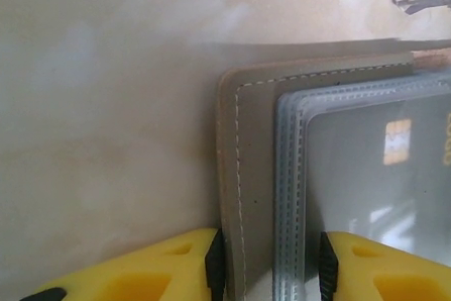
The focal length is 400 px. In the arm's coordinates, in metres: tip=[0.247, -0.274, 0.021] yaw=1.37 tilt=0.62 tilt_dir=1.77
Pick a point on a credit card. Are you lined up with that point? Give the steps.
Credit card: pixel (377, 182)
Spot straight below the gripper: (273, 249)
Offset right in the picture ≈ 0.027 m
Offset up in the picture ≈ 0.013 m
Picture right, in the arm's axes = (cos(yaw), sin(yaw)) = (cos(1.37), sin(1.37)) = (0.199, 0.980)
Picture up, in the arm's axes = (-sin(yaw), cos(yaw)) = (-0.980, 0.199)
Move = offset right × picture right + offset up × picture up = 0.027 × (0.199, 0.980) + 0.013 × (-0.980, 0.199) = (-0.007, 0.029) m
Target = tip + move = (0.247, -0.274) + (-0.007, 0.029) = (0.240, -0.245) m
Distance to move = √((-0.007)² + 0.029²) = 0.030 m
Lined up (within 0.02 m)? 0.030 ≥ 0.02, so no
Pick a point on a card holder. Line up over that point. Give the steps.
Card holder: pixel (247, 163)
Spot straight below the gripper: (273, 249)
Offset right in the picture ≈ -0.007 m
Offset up in the picture ≈ 0.023 m
Picture right, in the arm's axes = (cos(yaw), sin(yaw)) = (cos(1.37), sin(1.37)) = (0.199, 0.980)
Picture up, in the arm's axes = (-sin(yaw), cos(yaw)) = (-0.980, 0.199)
Move = offset right × picture right + offset up × picture up = -0.007 × (0.199, 0.980) + 0.023 × (-0.980, 0.199) = (-0.024, -0.002) m
Target = tip + move = (0.247, -0.274) + (-0.024, -0.002) = (0.223, -0.276) m
Distance to move = √((-0.024)² + (-0.002)²) = 0.024 m
Lined up to begin with (within 0.02 m)? 0.024 ≥ 0.02, so no
